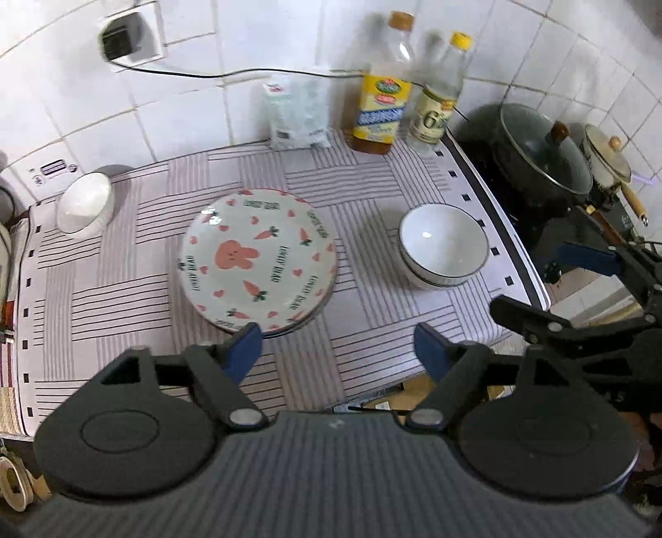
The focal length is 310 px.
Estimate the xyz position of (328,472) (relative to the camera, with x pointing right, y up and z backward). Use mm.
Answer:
(-1, -39, -46)

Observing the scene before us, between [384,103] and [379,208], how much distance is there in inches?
6.60

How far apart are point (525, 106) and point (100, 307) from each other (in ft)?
2.905

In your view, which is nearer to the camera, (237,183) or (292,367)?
(292,367)

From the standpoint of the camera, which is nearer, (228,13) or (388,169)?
(228,13)

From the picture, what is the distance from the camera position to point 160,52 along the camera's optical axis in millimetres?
306

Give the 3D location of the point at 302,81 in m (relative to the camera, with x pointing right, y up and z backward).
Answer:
(-0.048, 0.266, -0.413)

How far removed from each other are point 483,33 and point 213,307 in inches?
24.77

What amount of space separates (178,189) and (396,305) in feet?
1.254

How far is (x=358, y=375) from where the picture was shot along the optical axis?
0.357 meters

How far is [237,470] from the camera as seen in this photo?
45 millimetres

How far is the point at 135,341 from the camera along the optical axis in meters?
0.337

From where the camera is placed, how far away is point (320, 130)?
481mm

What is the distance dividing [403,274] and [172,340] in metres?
0.327

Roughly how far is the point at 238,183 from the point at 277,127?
4.34 inches

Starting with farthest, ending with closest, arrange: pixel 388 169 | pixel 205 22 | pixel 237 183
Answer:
pixel 388 169
pixel 237 183
pixel 205 22

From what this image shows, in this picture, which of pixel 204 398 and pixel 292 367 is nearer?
pixel 204 398

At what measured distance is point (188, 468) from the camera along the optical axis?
4.3 centimetres

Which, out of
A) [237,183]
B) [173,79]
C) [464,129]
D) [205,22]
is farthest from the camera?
[464,129]

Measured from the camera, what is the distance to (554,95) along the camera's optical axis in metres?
0.580

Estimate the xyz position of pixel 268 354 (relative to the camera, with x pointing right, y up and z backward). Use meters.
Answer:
(-0.080, -0.118, -0.357)

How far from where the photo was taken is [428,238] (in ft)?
1.369

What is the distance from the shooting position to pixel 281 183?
477mm
